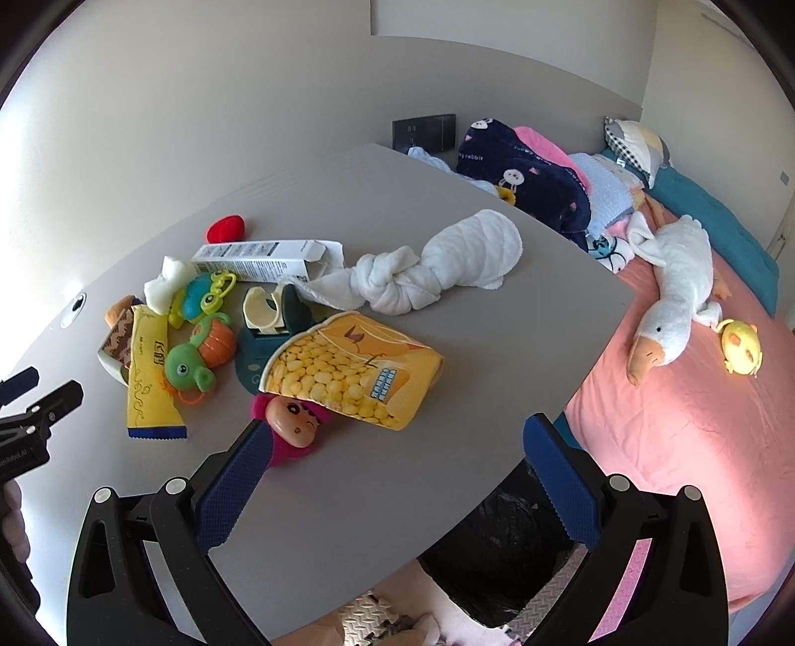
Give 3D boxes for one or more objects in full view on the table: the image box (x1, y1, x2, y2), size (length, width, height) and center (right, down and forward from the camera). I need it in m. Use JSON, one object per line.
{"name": "green orange turtle toy", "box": [164, 312, 236, 404], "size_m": [0.071, 0.044, 0.029], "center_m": [-0.142, 0.027, 0.196]}
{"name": "white knotted towel", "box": [287, 209, 522, 315], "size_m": [0.188, 0.050, 0.048], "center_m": [0.020, -0.038, 0.236]}

